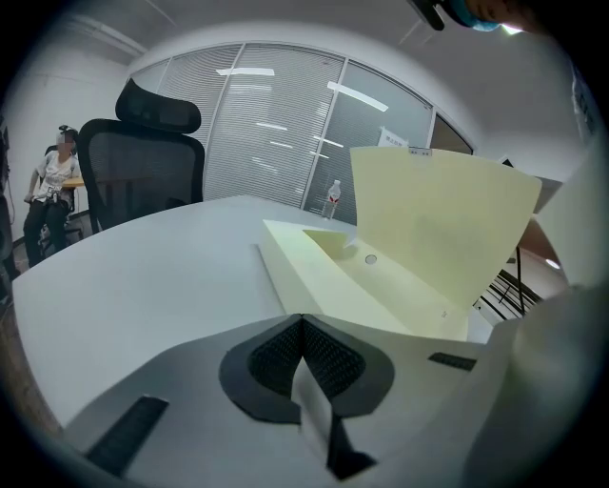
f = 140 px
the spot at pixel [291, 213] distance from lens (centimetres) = 69
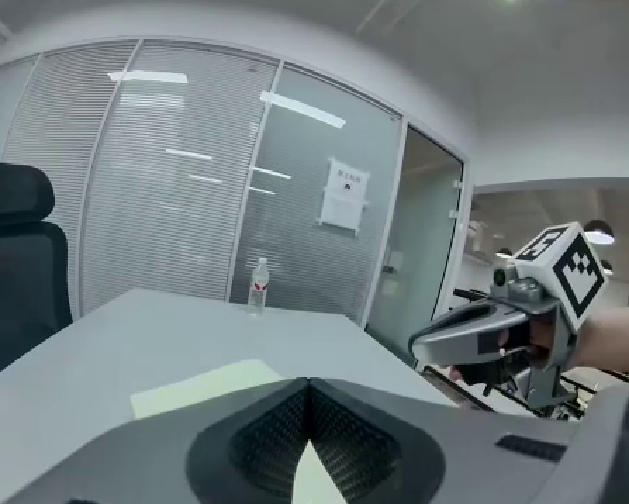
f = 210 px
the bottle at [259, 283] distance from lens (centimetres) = 77
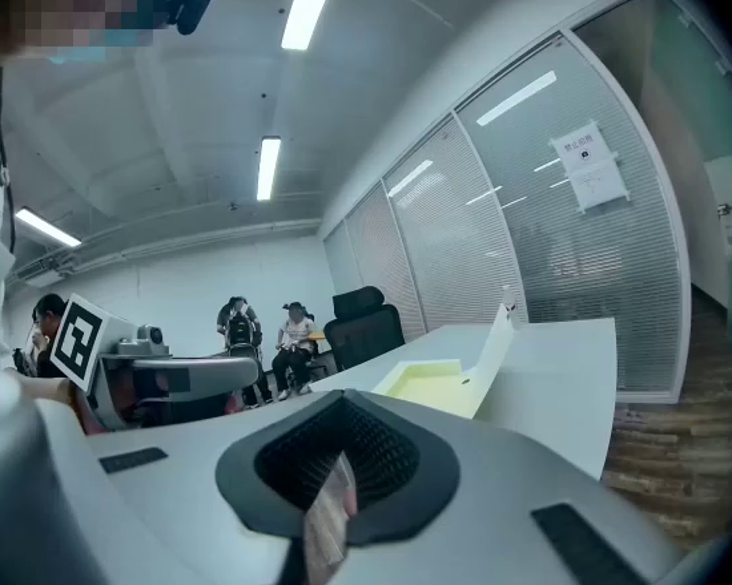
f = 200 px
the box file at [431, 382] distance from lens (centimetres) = 65
